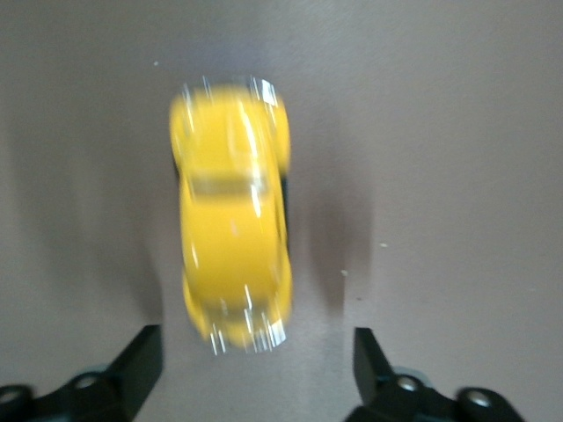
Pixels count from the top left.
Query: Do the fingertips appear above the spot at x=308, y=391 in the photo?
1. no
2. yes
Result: 2
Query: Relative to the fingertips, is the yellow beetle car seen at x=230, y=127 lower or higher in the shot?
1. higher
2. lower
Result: 1
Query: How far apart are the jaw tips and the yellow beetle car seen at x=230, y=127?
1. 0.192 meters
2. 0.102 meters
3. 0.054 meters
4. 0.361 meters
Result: 2
